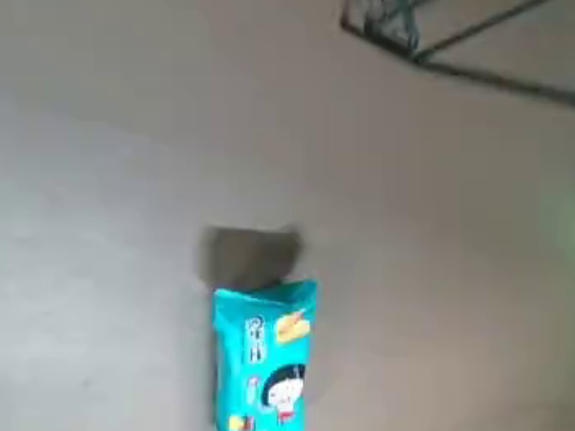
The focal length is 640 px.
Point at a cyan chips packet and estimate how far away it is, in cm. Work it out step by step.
Pixel: (262, 326)
Edges: (219, 368), (306, 367)
Size in the image = √((306 − 219)² + (368 − 367)²) = 87 px
True size ≈ 4.6 cm
Depth = focal length × true size / size in the image = 640 × 4.6 / 87 = 33.8 cm
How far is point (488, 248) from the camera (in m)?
0.429
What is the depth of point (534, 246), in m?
0.452
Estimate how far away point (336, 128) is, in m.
0.326
